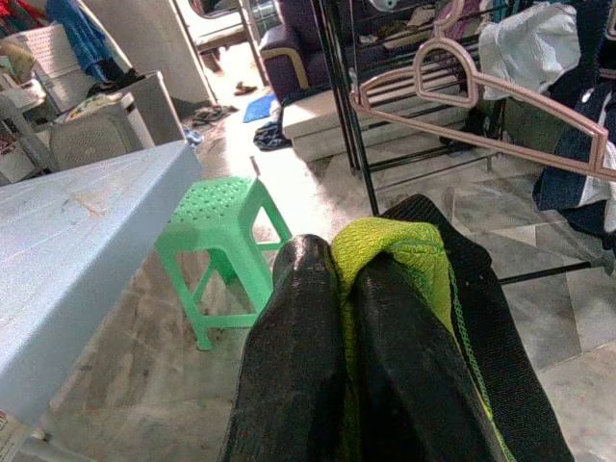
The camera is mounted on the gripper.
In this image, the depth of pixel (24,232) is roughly 387 millimetres.
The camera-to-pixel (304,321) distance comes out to 62 millimetres.
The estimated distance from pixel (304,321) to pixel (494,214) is 1324 millimetres.
